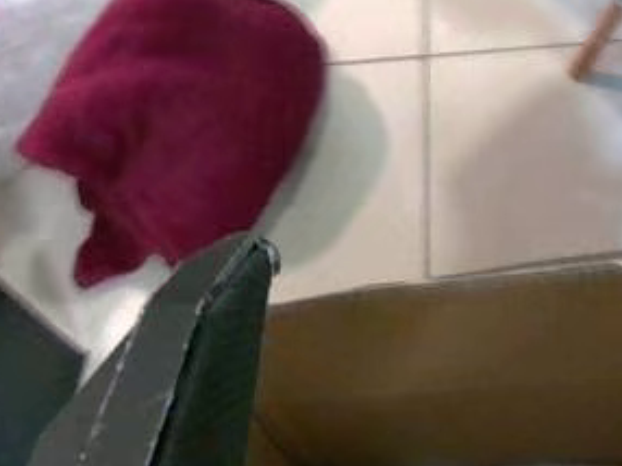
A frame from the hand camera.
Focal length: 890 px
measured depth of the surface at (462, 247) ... 89.3 cm
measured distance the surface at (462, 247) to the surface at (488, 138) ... 13.3 cm
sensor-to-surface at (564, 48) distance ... 97.5 cm
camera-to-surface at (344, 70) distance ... 103.2 cm
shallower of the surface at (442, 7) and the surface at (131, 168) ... The surface at (131, 168)
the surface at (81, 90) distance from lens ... 84.6 cm
